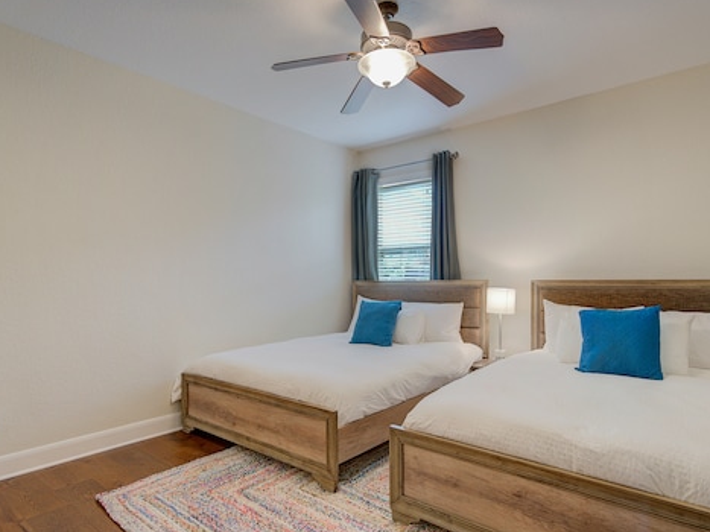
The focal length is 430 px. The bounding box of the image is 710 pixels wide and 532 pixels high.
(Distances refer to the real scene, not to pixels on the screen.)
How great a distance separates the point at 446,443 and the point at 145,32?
2850 mm

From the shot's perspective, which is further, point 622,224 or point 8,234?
point 622,224

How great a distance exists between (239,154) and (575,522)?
3491 millimetres

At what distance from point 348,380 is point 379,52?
1773 mm

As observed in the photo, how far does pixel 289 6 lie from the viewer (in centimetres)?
237

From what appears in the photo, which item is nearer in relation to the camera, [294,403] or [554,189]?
[294,403]

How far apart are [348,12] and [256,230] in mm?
2066

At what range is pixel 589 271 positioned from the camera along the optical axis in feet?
11.4

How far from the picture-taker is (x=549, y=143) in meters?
3.71

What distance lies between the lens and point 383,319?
142 inches

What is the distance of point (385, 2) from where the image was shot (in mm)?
2285

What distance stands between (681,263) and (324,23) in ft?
9.57

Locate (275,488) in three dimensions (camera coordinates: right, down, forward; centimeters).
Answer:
(-45, 125, 237)

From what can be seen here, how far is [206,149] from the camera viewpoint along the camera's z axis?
357cm

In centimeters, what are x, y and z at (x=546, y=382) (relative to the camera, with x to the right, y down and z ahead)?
(101, 61, 227)

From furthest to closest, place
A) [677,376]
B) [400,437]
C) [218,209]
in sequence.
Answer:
1. [218,209]
2. [677,376]
3. [400,437]

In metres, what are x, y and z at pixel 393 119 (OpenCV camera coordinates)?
(0.35, -1.34, 4.02)

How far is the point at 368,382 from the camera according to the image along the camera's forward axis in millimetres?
2562

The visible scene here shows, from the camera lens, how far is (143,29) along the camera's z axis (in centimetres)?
259

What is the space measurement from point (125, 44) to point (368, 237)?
282 centimetres

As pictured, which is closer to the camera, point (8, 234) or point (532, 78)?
point (8, 234)

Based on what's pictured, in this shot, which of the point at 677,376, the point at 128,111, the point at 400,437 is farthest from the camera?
the point at 128,111

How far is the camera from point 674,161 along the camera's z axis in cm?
317
